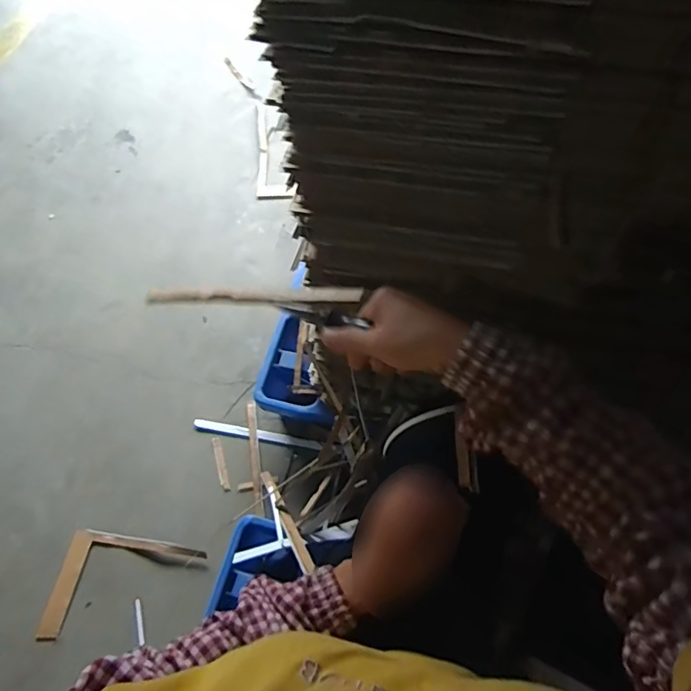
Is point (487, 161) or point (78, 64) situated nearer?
point (487, 161)

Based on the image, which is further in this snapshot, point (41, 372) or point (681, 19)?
point (41, 372)

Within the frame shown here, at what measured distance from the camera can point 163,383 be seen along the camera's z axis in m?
1.12

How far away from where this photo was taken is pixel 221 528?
962mm

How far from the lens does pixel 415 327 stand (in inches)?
14.39

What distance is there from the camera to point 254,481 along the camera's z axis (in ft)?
3.30

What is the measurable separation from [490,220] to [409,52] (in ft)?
0.63

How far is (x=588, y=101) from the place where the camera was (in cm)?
41.3

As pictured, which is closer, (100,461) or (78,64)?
(100,461)

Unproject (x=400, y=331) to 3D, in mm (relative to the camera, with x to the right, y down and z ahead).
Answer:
(40, -10, 366)

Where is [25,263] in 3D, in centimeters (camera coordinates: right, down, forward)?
(-84.4, -21.6, 131.5)

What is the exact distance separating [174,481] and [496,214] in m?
0.83

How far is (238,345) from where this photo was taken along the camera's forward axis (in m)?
1.18

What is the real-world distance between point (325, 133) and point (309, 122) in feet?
0.06

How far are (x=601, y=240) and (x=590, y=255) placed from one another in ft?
0.09

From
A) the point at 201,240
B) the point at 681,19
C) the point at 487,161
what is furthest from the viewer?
the point at 201,240

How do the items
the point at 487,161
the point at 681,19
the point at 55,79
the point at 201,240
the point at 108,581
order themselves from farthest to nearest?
the point at 55,79 > the point at 201,240 > the point at 108,581 > the point at 487,161 > the point at 681,19

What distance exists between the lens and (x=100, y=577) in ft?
3.09

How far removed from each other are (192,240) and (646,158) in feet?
3.70

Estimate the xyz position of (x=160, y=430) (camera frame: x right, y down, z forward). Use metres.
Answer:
(-0.401, 0.183, 1.078)

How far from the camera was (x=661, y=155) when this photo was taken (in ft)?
1.41

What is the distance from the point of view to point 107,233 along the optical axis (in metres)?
1.36

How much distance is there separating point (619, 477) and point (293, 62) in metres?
0.42
